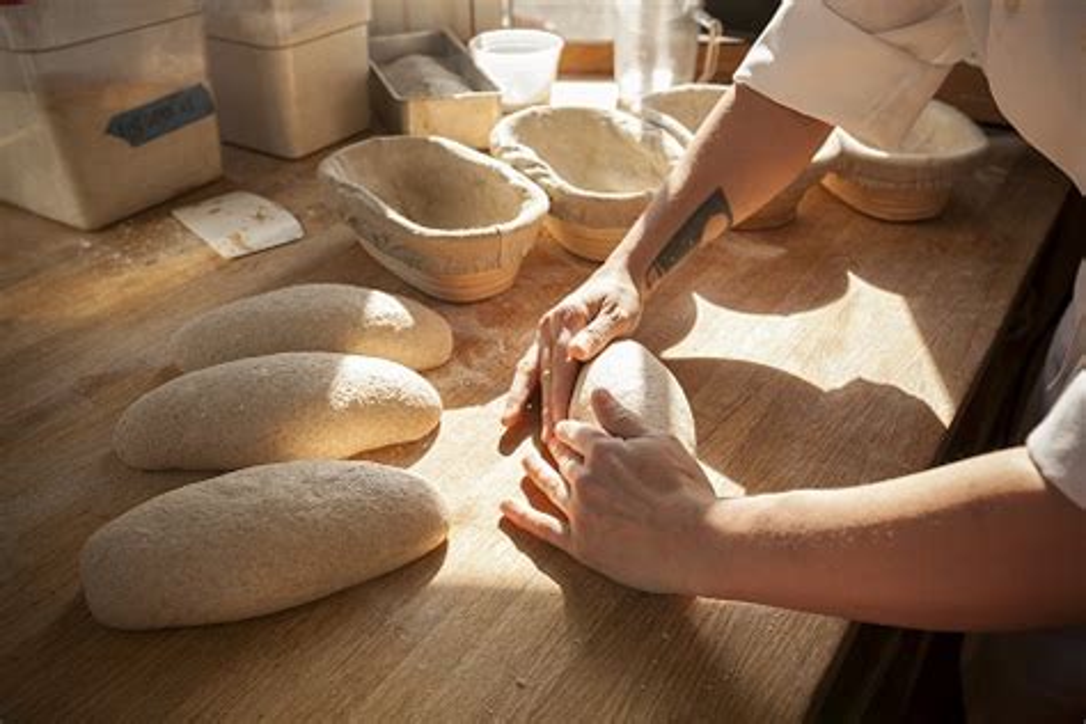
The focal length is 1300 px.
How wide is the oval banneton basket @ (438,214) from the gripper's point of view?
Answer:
0.15 m
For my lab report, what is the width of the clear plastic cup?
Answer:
0.11 m
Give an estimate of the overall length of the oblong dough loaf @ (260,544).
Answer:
0.28 m
